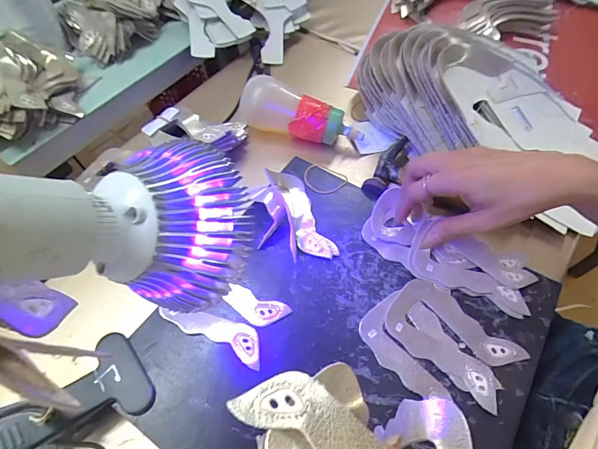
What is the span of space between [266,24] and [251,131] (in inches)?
8.46

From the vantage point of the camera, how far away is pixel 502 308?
32.4 centimetres

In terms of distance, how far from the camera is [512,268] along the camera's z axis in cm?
34.2

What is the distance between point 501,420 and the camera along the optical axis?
27.9 cm

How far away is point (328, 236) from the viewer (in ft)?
1.21

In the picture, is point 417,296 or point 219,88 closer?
point 417,296

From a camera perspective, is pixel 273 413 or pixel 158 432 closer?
pixel 273 413

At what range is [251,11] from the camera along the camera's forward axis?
0.56 m

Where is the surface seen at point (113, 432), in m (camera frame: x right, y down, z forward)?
(-0.158, 0.176, 0.299)

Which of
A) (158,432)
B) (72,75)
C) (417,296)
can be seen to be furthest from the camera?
(72,75)

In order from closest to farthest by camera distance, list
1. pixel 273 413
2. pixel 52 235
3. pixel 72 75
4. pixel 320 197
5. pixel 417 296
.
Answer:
pixel 52 235, pixel 273 413, pixel 417 296, pixel 320 197, pixel 72 75

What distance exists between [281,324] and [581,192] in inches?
10.41

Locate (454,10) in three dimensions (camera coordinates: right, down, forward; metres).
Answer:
(0.275, -0.379, 0.625)

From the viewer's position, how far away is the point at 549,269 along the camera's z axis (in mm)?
401

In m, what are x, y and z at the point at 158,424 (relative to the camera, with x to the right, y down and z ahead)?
(-0.111, 0.157, 0.279)

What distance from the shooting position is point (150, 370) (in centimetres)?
30.0

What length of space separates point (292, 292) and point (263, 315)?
0.04 m

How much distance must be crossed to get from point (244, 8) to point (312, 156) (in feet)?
0.96

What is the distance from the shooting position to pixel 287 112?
1.434 ft

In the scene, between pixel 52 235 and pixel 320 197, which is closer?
pixel 52 235

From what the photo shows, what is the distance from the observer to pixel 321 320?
32.3 cm

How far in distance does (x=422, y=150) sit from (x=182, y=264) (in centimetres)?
33.0

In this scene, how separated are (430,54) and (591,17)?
38.9cm
